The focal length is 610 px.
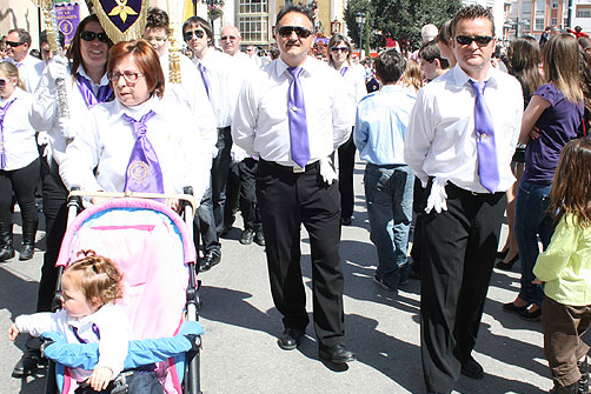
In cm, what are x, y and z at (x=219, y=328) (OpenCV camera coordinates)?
(-58, 101, 477)

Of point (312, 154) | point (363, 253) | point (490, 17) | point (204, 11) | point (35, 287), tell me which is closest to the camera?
point (490, 17)

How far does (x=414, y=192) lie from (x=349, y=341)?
155 centimetres

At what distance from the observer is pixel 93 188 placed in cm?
373

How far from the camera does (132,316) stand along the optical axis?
3.31 metres

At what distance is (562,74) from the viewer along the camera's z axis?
171 inches

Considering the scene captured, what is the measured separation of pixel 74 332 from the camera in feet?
9.83

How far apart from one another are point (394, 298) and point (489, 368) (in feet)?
4.41

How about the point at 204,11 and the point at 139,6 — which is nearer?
the point at 139,6

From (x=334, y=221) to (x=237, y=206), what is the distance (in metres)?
4.00

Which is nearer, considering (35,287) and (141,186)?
(141,186)

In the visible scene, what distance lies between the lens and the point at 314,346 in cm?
449

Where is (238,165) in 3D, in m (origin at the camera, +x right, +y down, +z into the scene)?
(-0.64, -0.36, 6.95)

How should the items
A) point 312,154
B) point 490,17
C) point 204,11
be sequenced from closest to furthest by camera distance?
1. point 490,17
2. point 312,154
3. point 204,11

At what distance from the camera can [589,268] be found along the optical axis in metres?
3.47

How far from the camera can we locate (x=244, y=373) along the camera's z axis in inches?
161

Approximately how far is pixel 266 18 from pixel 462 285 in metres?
72.8

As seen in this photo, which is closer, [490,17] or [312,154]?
[490,17]

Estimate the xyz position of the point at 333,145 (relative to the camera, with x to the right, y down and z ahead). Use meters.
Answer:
(0.27, -0.37, 4.37)

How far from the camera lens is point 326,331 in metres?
4.19

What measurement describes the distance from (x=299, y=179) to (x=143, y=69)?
1.24 metres

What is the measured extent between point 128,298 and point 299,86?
1.74 meters

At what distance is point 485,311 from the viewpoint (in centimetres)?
508
